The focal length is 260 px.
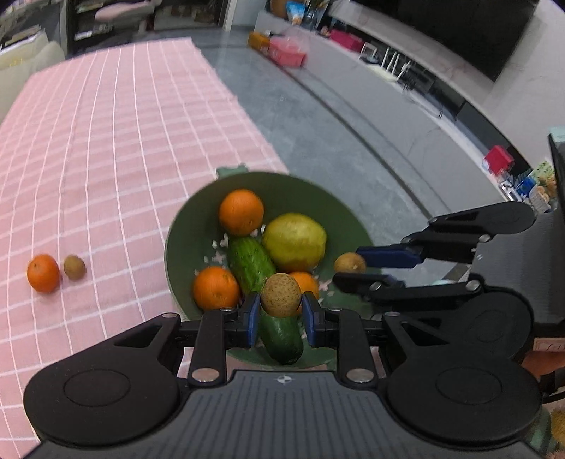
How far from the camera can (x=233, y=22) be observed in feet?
6.83

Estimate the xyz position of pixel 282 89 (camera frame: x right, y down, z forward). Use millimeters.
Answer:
(-15, -899, 1451)

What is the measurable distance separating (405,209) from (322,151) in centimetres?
46.0

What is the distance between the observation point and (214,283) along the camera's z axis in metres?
0.23

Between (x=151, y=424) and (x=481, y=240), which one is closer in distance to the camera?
(x=151, y=424)

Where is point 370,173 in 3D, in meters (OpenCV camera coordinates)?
(0.397, -0.284, 1.155)

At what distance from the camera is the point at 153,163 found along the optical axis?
341 millimetres

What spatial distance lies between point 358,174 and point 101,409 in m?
1.20

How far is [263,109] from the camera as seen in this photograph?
1.26m

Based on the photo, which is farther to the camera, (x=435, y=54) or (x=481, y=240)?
(x=435, y=54)

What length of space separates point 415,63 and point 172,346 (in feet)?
5.93

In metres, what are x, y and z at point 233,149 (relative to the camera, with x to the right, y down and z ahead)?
(-0.081, -0.135, 0.398)

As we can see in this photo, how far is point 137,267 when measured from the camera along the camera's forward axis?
254mm

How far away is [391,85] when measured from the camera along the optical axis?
1.23 metres

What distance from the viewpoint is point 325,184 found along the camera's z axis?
1034 millimetres

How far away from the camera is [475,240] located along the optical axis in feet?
0.42

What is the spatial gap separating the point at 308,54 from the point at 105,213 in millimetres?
1980

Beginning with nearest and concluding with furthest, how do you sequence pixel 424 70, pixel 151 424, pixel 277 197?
1. pixel 151 424
2. pixel 277 197
3. pixel 424 70

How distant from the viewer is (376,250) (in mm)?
191

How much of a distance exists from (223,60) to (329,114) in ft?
3.07

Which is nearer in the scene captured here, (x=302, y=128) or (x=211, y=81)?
(x=211, y=81)

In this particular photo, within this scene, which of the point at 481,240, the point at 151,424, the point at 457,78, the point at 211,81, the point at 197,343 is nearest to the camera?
the point at 151,424

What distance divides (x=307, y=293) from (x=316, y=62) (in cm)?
199.6
